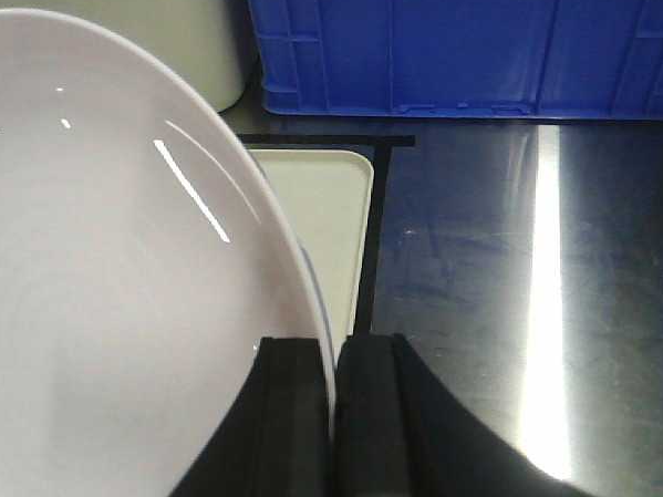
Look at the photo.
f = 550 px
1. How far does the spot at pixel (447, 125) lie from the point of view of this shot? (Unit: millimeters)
529
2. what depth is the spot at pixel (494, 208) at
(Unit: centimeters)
44.8
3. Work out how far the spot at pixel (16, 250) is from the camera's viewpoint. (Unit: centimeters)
16.9
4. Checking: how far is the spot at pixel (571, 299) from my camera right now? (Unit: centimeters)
38.3
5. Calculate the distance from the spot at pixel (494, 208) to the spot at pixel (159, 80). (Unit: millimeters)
361
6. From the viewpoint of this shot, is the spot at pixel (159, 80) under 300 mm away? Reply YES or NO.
YES
